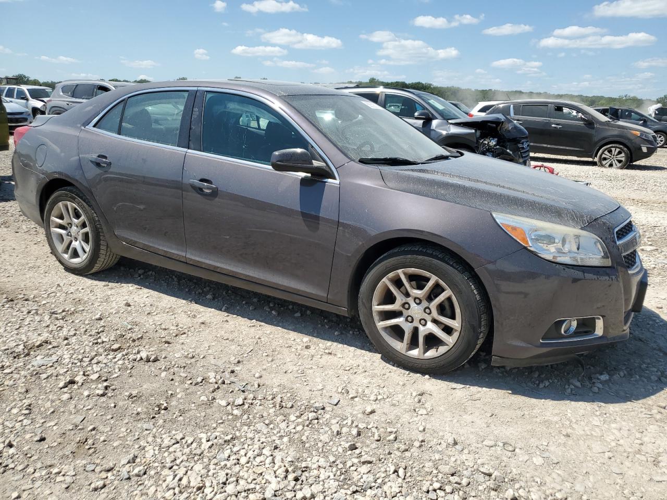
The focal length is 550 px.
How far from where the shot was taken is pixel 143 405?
293 cm

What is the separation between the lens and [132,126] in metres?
4.28

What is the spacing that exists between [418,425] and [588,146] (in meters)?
13.0

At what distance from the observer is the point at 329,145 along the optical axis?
138 inches

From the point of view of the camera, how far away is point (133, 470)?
2447mm

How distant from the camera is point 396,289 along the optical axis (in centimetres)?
325

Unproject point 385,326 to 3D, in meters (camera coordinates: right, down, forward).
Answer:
(0.32, 0.47, 3.33)

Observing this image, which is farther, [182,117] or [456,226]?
[182,117]

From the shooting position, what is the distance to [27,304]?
13.6 feet

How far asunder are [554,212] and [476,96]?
56173mm

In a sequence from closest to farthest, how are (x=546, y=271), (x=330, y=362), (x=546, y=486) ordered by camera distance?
(x=546, y=486) < (x=546, y=271) < (x=330, y=362)

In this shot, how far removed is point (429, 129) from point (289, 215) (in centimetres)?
708

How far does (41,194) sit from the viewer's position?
473cm

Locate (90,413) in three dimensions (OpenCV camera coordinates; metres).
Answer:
(-1.26, 0.85, 2.85)

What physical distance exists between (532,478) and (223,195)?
2480 mm

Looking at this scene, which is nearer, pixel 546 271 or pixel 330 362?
pixel 546 271

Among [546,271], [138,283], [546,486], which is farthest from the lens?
[138,283]

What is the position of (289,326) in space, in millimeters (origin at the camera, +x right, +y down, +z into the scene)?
(-317, 554, 3938)

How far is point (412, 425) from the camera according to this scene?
284cm

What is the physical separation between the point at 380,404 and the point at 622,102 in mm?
53341

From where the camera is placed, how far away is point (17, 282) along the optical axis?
4559mm

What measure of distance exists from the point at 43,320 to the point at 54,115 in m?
2.09

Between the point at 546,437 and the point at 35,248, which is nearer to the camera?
the point at 546,437
